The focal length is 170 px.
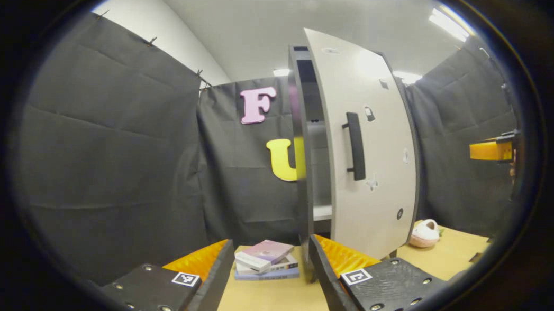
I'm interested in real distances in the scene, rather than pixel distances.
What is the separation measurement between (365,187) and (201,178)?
1060 mm

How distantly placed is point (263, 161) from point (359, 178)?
0.890 metres

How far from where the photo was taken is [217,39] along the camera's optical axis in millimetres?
1884

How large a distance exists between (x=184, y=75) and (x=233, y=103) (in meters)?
0.504

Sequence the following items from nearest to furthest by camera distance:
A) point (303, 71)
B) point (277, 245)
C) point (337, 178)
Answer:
point (337, 178), point (303, 71), point (277, 245)

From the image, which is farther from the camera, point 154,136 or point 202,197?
point 202,197

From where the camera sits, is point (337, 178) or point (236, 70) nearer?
point (337, 178)

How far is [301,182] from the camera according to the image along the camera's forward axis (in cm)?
58.8

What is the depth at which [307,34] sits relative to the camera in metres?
0.295

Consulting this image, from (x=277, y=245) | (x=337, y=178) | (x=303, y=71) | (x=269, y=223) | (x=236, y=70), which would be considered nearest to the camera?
(x=337, y=178)

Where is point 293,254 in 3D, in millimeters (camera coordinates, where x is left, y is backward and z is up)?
(-86, -661, -524)

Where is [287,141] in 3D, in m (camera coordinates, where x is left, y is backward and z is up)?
(-0.074, -1.157, 0.107)

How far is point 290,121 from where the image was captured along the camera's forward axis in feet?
3.953

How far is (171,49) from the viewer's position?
1198 mm

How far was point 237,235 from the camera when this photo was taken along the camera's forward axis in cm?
99.4

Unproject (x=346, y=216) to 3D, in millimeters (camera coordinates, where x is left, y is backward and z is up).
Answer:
(-130, -276, -129)

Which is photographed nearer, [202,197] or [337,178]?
[337,178]

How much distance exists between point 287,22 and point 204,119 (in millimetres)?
1923

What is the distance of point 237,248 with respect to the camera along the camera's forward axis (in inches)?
38.25

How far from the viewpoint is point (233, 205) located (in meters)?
1.040

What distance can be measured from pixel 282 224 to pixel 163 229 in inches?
28.33

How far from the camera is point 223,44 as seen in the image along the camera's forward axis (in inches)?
79.24

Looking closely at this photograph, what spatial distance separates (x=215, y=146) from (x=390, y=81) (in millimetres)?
1121
